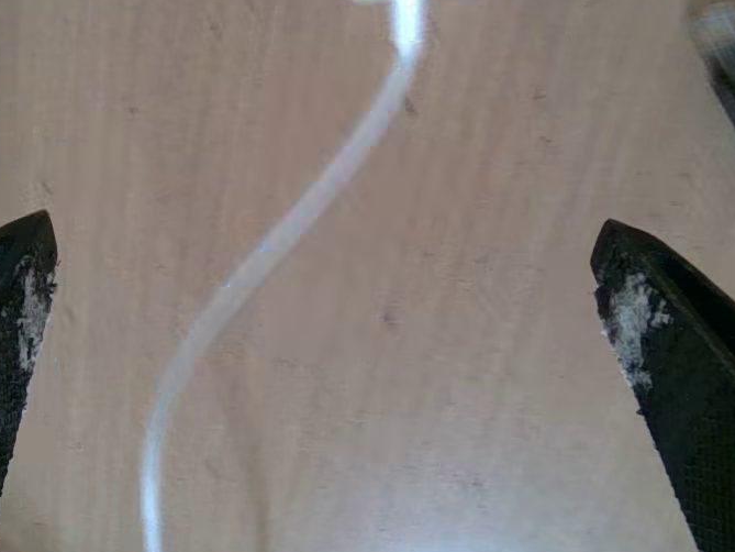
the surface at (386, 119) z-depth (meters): 0.188
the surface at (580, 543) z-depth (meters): 0.230
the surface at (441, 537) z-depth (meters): 0.233
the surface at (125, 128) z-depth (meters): 0.193
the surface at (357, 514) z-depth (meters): 0.233
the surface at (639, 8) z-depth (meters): 0.176
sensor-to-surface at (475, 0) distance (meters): 0.177
